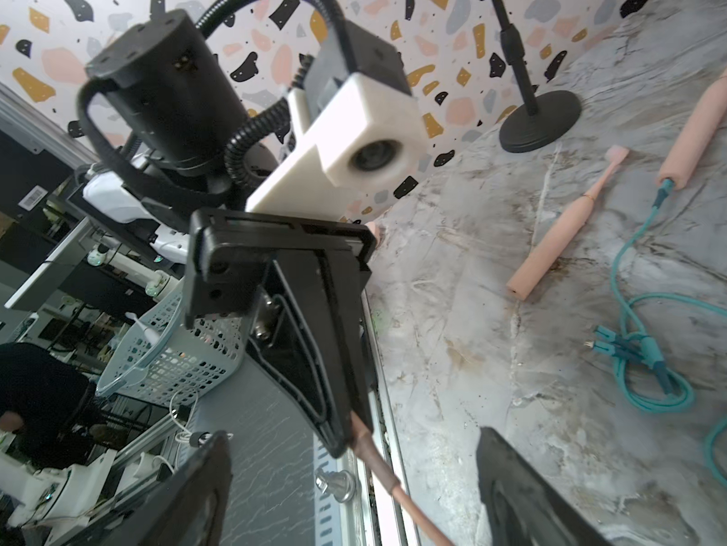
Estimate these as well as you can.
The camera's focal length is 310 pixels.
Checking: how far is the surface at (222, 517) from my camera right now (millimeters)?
Looks like 88 millimeters.
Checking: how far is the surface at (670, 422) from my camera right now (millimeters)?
Looks like 234 millimeters.
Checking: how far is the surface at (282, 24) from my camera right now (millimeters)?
Looks like 510 millimeters.
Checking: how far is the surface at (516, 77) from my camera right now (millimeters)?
Looks like 454 millimeters.
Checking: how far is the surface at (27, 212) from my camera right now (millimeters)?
Looks like 623 millimeters.
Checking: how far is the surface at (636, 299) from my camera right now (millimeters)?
Looks like 287 millimeters.
